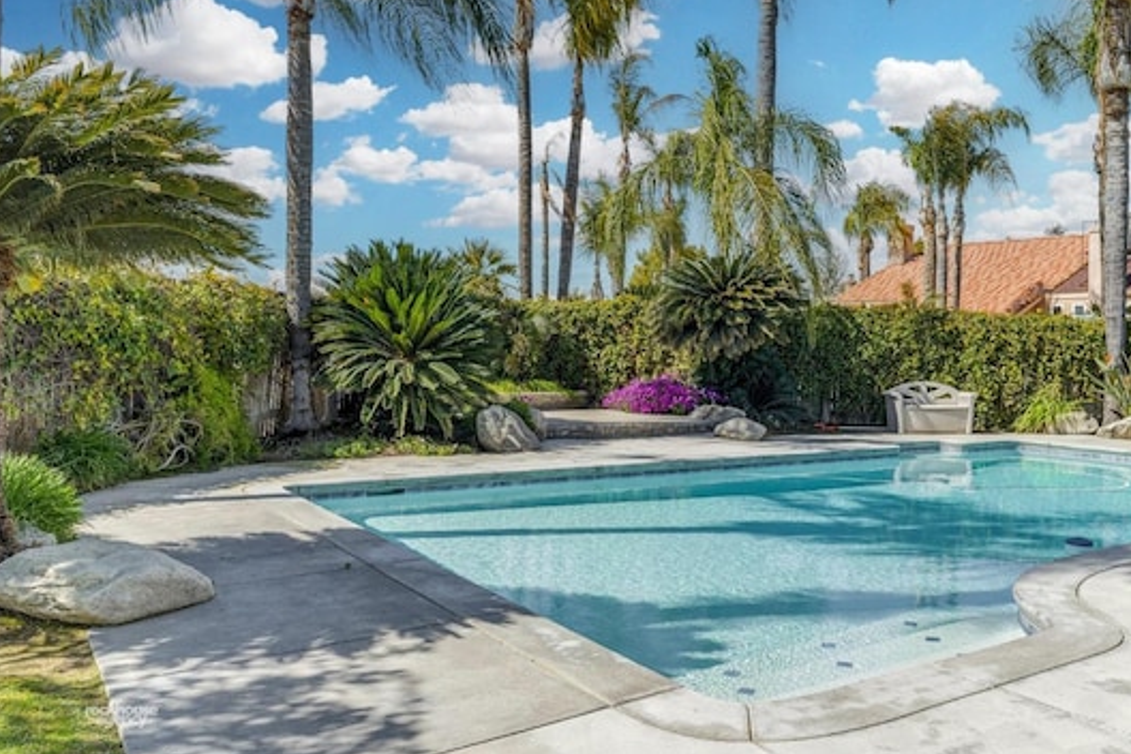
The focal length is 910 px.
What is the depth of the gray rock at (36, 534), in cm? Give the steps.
Edge pixels: (16, 537), (56, 537)
True span: about 22.6 cm
Span in the image = 56 - 16 = 40 px
Depth = focal length * true span / span in the image = 910 * 22.6 / 40 = 514.1 cm
